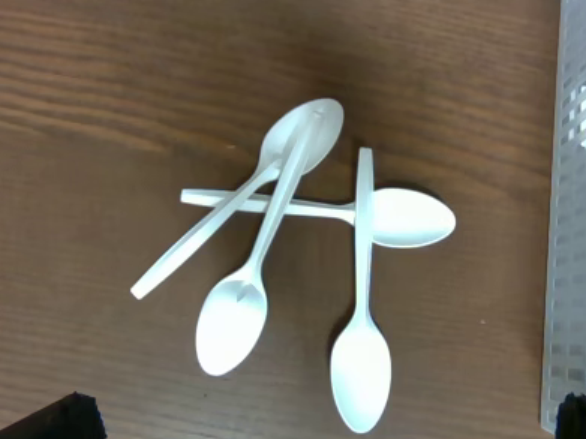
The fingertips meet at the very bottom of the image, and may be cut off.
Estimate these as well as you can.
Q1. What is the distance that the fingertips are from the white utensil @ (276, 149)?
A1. 22.9 cm

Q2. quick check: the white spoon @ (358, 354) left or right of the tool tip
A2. Right

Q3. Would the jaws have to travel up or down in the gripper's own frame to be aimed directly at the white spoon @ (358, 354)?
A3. Down

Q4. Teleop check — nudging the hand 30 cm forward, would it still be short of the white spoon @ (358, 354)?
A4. No

